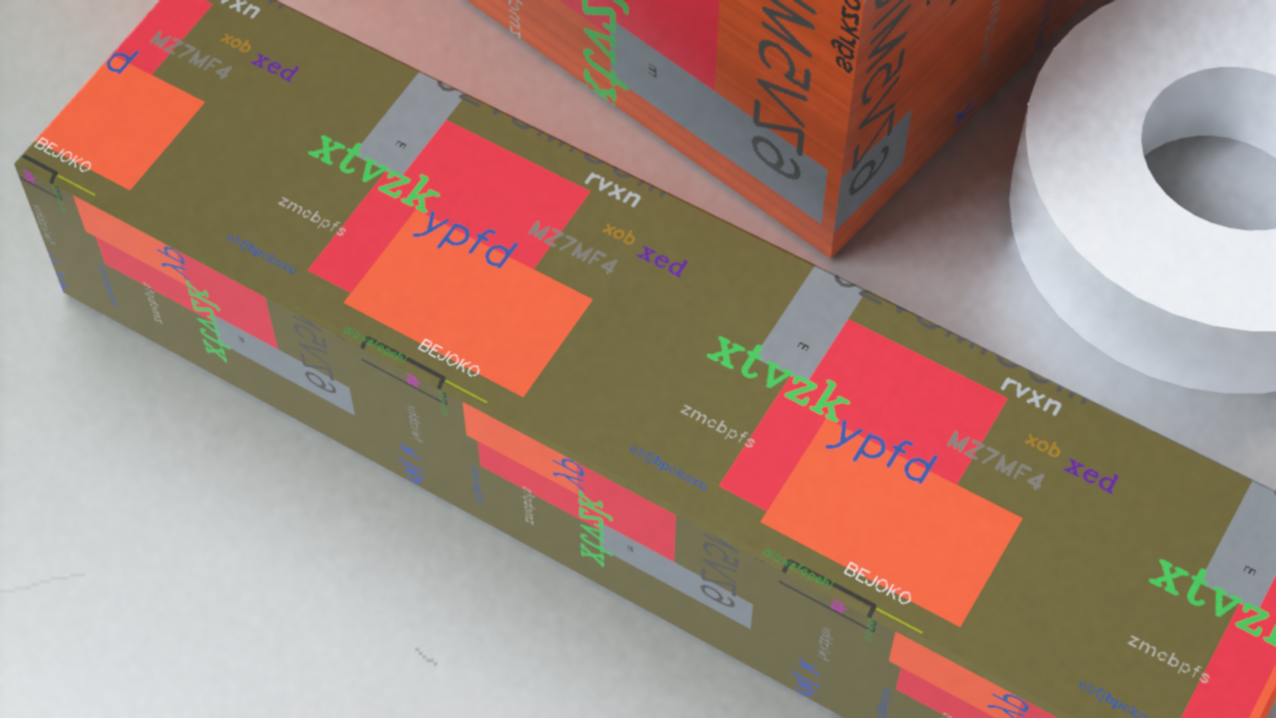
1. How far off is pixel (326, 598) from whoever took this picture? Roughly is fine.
Maybe 361mm.
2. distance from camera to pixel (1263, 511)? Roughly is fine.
Roughly 327mm from the viewpoint.
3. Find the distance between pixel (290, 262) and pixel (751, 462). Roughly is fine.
My estimate is 74mm.
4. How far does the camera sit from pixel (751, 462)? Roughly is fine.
It's about 331mm away.
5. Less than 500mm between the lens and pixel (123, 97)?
Yes.
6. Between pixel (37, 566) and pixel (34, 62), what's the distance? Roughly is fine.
About 97mm, straight-line.
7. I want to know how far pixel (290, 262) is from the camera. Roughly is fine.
Depth: 347mm.
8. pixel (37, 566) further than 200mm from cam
Yes.
